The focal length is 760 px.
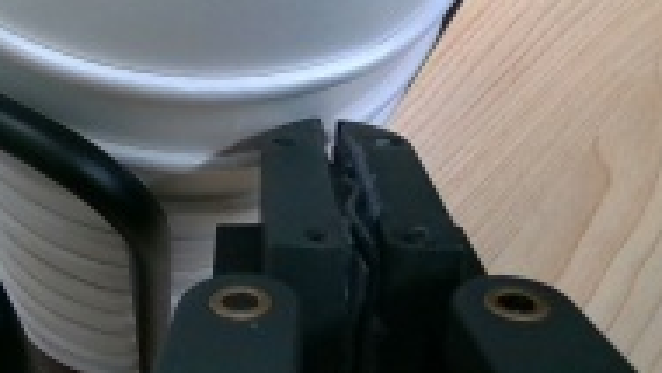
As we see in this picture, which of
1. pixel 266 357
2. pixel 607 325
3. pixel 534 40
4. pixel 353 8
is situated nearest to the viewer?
pixel 266 357

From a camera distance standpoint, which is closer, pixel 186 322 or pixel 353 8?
pixel 186 322

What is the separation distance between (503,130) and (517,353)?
221mm

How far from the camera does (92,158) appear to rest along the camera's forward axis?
80 mm

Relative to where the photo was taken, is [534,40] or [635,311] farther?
[534,40]

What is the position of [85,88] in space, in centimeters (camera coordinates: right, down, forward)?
(-2.6, -1.0, 7.7)

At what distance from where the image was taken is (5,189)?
4.34 inches

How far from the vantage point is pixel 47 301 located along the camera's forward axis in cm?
15.8

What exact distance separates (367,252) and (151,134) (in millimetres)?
28

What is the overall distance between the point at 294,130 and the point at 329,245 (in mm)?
18

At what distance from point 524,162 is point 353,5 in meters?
0.20

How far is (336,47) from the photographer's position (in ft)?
0.28

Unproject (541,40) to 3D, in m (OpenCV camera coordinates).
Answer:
(0.082, -0.058, 0.308)

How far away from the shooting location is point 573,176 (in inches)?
10.96

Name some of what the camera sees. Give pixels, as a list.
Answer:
- black cable (40, 151)

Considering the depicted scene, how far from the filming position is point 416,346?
83mm

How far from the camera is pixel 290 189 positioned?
84mm

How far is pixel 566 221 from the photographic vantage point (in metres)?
0.27
